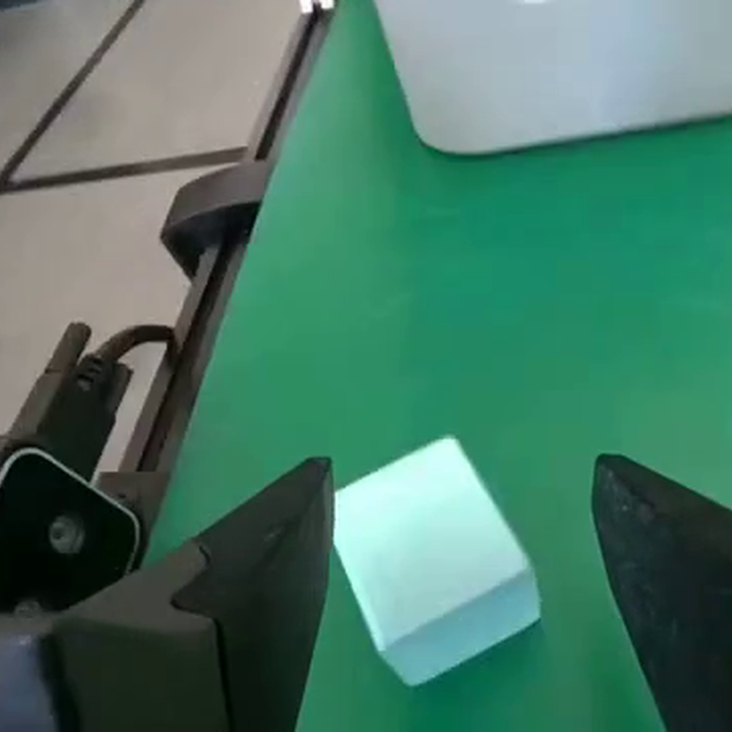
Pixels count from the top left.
gripper aperture needed for the mint green cube located at column 436, row 560 in mm?
30 mm.
Looking at this photo, what's the depth of the mint green cube located at column 436, row 560 in mm?
115 mm.
